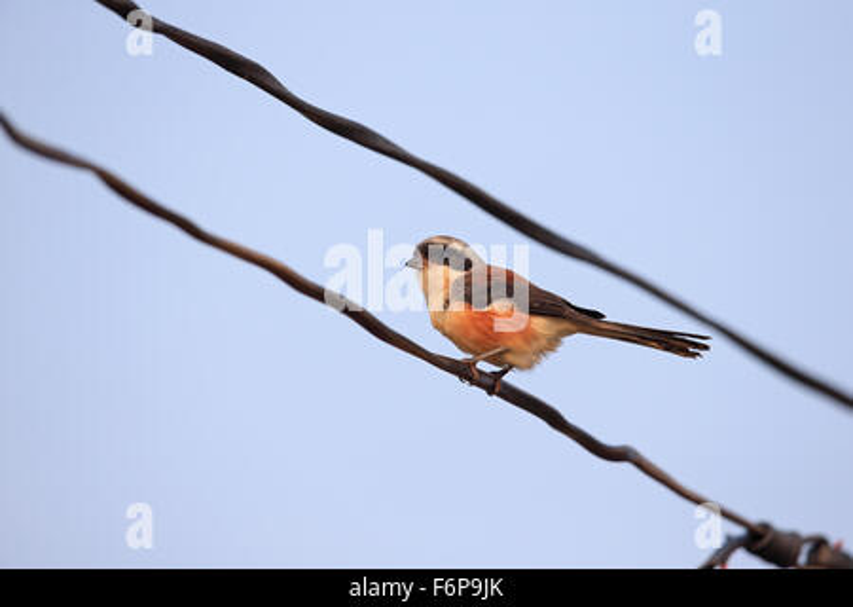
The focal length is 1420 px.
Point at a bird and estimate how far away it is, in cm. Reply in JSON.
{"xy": [516, 312], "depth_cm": 79.5}
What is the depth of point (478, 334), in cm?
78.2
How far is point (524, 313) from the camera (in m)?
0.79
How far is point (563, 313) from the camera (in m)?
0.77
